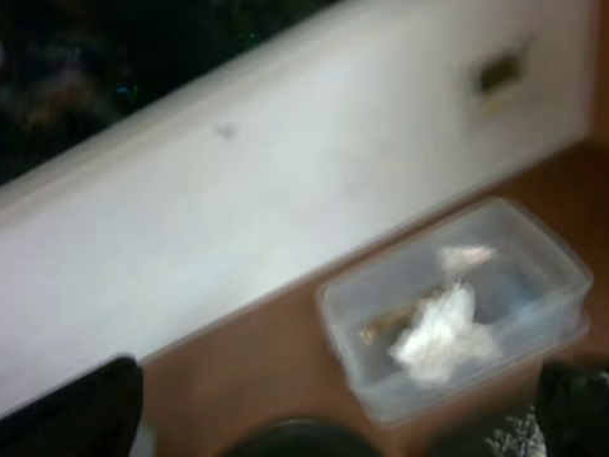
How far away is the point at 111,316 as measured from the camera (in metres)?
0.761

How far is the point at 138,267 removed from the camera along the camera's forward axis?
2.320ft

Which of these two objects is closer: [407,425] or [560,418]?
[560,418]

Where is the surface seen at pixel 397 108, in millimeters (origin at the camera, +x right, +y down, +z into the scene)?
(146, -187, 631)

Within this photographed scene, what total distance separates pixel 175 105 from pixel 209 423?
489 millimetres

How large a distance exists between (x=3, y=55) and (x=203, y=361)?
570 millimetres

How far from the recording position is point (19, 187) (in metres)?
0.604

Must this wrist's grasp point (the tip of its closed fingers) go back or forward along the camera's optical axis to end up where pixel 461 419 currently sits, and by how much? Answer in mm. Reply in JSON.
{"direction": "forward", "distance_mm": 417}

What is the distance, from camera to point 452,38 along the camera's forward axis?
0.580 metres

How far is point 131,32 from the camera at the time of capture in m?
0.608

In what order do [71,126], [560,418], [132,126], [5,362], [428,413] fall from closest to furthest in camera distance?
[560,418] < [428,413] < [132,126] < [71,126] < [5,362]

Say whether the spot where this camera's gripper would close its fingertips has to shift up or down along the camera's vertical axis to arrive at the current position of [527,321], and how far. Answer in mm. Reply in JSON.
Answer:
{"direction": "down", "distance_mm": 91}

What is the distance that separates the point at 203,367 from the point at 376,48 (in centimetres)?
60.2

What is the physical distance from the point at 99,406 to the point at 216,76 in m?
0.560

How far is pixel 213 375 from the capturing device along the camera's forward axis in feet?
2.402

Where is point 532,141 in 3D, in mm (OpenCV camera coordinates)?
(422, -161, 728)

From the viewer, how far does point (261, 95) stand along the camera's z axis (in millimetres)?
575

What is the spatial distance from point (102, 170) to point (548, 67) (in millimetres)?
707

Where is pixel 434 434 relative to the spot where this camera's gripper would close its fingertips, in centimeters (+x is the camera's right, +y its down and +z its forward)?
(16.0, 23.0, 42.0)

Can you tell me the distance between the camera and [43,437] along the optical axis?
6.8 centimetres

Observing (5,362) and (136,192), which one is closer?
(136,192)

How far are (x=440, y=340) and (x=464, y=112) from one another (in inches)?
14.64

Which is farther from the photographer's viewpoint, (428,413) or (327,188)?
(327,188)

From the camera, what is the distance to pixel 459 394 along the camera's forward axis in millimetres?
533

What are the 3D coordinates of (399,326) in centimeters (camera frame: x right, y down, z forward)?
(14.9, 15.4, 63.5)

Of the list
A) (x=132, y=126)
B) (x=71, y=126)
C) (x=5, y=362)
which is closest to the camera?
(x=132, y=126)

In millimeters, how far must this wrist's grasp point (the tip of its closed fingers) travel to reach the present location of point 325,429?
539
